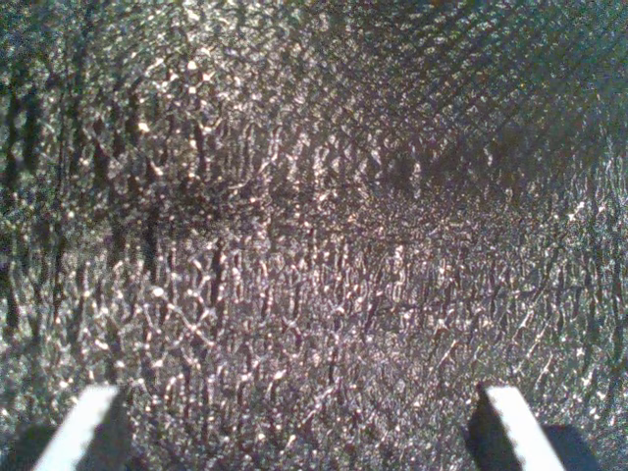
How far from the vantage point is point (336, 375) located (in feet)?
0.755

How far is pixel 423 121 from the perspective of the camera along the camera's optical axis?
0.273m

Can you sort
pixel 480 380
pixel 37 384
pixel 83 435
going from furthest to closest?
pixel 480 380
pixel 37 384
pixel 83 435

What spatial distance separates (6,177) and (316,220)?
0.117 meters

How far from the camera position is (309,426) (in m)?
0.224

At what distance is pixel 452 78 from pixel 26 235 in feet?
0.644

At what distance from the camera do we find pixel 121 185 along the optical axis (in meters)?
0.229

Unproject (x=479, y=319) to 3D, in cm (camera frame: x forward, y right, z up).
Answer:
(25.1, 6.8, -3.3)

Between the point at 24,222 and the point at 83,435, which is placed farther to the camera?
the point at 24,222

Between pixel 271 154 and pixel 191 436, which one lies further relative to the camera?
pixel 271 154

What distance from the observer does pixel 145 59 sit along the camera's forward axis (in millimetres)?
247

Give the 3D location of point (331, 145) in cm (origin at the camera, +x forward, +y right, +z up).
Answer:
(25.7, 0.7, 4.1)

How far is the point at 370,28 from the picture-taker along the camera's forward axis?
28.0cm

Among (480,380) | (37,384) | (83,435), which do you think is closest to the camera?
(83,435)

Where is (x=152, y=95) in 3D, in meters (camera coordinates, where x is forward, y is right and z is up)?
(0.243, -0.066, 0.058)

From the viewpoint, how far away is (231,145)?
0.805 ft

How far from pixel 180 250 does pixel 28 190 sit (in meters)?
0.058

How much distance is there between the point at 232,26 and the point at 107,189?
0.092 meters

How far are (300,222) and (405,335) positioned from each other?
6.2 centimetres

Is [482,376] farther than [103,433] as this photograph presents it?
Yes

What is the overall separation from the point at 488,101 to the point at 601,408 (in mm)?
146

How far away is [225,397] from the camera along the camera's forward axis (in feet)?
0.716

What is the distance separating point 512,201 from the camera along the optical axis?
271 millimetres
